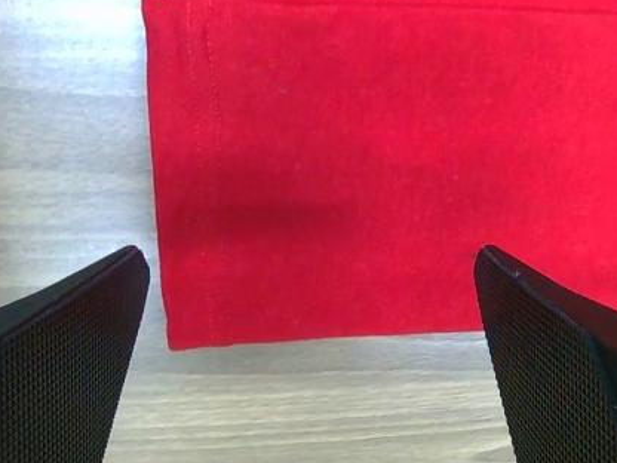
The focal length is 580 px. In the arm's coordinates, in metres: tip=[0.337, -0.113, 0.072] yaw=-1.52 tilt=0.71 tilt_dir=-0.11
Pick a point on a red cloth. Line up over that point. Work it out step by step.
Red cloth: pixel (346, 147)
Spot straight below the gripper: (294, 203)
Error right in the image ~ 0.019 m
Error up in the image ~ 0.019 m
Image right, in the arm's axes = (cos(yaw), sin(yaw)) = (cos(-1.52), sin(-1.52)) = (0.051, -0.999)
Image up, in the arm's axes = (-sin(yaw), cos(yaw)) = (0.999, 0.051)
Move = error right * image right + error up * image up = 0.019 * (0.051, -0.999) + 0.019 * (0.999, 0.051) = (0.020, -0.018) m
Goal = tip + move = (0.337, -0.113) + (0.020, -0.018) = (0.357, -0.131) m
Distance to move = sqrt(0.020**2 + (-0.018)**2) = 0.027 m
Lined up already (within 0.02 m)? 0.027 >= 0.02, so no
